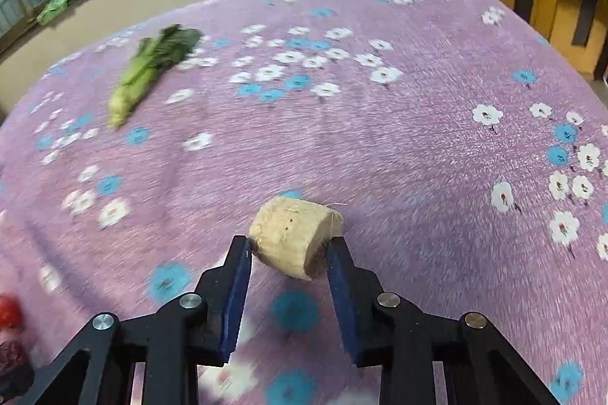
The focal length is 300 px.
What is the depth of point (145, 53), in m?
0.309
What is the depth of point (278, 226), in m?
0.122
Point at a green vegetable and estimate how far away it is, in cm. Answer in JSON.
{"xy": [157, 54], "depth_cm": 29.9}
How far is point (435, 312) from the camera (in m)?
0.114
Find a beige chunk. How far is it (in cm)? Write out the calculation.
Pixel: (291, 231)
Edges: (276, 268), (309, 202)
Apparent size = √((309 − 276)² + (268 − 202)²) = 74 px
Real size ≈ 3.2 cm
Distance = focal length × real size ÷ apparent size = 300 × 3.2 ÷ 74 = 13.0 cm
